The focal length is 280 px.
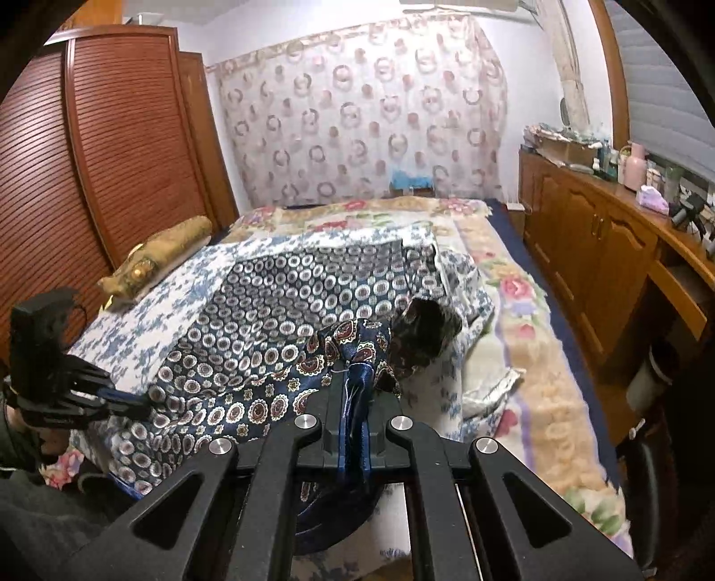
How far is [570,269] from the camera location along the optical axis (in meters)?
1.089

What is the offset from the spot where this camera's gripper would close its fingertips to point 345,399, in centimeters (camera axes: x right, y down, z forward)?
(-0.3, -0.2, -4.2)

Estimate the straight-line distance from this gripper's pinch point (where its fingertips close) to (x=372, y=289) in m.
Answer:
0.158

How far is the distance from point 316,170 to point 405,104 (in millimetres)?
874

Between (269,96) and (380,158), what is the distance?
1036 mm

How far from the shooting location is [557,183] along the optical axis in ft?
3.625

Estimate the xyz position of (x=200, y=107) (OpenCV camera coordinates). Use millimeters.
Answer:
(-1161, -1472, 1535)

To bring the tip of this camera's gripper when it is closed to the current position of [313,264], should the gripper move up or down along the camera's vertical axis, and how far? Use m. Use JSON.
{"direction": "up", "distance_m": 0.076}

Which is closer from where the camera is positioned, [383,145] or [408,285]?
[408,285]

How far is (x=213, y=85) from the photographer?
162.6cm

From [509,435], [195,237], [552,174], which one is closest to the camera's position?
[509,435]

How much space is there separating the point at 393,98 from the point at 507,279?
5.315ft

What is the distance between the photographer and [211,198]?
1371 millimetres

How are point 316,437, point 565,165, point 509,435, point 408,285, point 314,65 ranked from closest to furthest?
point 316,437 < point 408,285 < point 509,435 < point 565,165 < point 314,65

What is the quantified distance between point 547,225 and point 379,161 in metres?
1.279

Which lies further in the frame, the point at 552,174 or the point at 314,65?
the point at 314,65

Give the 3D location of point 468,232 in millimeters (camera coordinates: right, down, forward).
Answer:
(483, -262, 1025)

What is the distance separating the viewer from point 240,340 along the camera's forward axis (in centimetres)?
27.4

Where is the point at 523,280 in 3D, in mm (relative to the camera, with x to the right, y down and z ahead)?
(521, -49, 710)

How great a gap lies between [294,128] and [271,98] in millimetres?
338

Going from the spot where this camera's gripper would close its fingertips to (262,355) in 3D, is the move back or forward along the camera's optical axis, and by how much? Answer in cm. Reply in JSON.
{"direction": "forward", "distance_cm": 12.4}

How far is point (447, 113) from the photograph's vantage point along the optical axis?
1537 millimetres

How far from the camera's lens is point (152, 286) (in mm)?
451

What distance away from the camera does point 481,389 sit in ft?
1.366

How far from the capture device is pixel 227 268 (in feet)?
1.493

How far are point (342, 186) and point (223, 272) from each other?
1.823 metres

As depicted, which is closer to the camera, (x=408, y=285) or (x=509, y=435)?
(x=408, y=285)
